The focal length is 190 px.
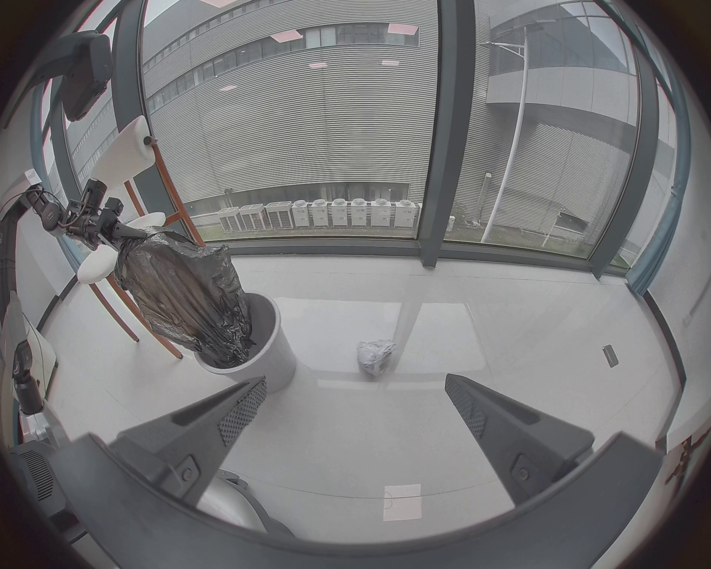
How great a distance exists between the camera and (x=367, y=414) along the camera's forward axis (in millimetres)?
463

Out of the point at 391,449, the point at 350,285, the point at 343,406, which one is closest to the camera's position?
the point at 391,449

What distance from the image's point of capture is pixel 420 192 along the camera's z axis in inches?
31.55

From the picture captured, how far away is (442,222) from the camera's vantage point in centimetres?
72.4

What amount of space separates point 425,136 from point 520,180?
0.526m

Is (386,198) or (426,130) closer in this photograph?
(426,130)

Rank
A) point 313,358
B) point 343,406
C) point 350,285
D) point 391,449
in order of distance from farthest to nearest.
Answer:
point 350,285, point 313,358, point 343,406, point 391,449

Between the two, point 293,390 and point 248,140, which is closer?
point 293,390

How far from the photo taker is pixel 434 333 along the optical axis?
635mm

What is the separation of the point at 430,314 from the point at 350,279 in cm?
36.1

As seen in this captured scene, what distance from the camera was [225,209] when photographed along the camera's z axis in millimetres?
897

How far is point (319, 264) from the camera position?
3.018 ft

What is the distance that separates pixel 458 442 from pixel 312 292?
0.719 metres

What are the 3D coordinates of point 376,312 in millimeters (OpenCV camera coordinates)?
(80, 101, 711)

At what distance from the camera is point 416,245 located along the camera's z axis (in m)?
0.927

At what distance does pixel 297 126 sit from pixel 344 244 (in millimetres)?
575

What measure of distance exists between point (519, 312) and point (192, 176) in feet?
5.701

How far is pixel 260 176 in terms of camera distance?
2.573ft

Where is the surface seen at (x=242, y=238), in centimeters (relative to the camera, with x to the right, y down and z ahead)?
(-66.5, -27.7, 102.5)

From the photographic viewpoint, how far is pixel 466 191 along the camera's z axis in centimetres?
77.0

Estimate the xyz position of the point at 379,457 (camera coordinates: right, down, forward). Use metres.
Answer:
(0.061, 0.431, 0.380)

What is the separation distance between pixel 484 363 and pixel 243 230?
1.293m

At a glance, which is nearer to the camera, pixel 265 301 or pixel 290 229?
pixel 265 301
